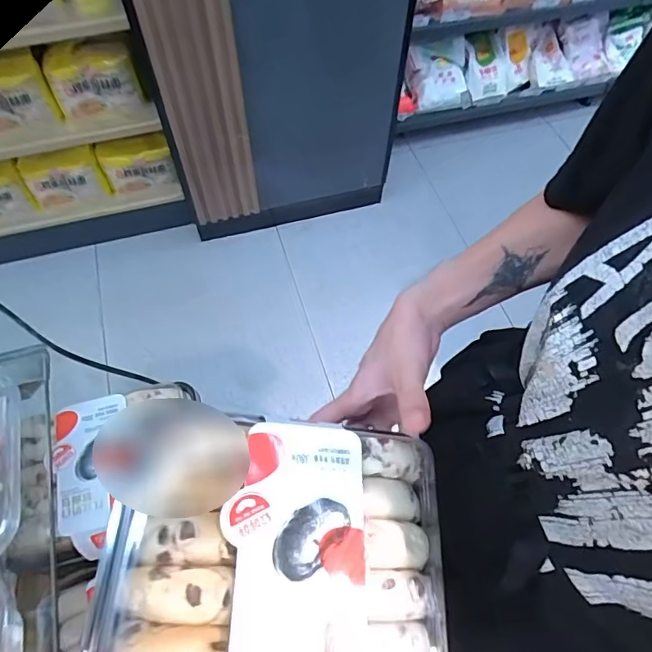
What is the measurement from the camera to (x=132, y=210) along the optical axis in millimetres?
1462

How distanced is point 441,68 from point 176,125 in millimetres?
918

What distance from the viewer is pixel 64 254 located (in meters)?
1.44

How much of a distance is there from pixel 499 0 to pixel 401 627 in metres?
1.74

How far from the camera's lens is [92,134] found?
1.21 m

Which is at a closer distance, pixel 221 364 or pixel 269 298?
pixel 221 364

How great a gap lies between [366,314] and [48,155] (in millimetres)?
965

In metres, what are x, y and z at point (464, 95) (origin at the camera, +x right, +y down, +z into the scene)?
(0.479, -0.801, 1.693)

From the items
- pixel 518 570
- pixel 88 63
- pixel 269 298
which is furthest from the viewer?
pixel 269 298

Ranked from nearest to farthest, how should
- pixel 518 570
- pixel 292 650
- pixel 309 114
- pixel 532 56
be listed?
pixel 292 650
pixel 518 570
pixel 309 114
pixel 532 56

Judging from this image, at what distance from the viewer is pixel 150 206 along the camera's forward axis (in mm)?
1473

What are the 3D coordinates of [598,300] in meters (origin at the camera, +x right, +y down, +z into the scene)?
(0.135, -0.013, 0.242)

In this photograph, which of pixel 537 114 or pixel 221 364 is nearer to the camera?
pixel 221 364

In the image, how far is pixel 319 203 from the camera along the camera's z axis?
62.65 inches

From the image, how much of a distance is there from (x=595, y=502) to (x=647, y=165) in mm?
177

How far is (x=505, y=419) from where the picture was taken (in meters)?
0.37

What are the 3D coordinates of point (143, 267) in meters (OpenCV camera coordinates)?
(-0.559, -0.180, 1.494)

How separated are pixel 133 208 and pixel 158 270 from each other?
0.20m

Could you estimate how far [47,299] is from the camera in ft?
4.59

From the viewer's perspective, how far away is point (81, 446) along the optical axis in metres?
0.48

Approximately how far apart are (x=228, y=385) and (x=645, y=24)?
187.9 cm

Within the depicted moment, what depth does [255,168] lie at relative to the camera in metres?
1.36

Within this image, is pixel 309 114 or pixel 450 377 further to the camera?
pixel 309 114
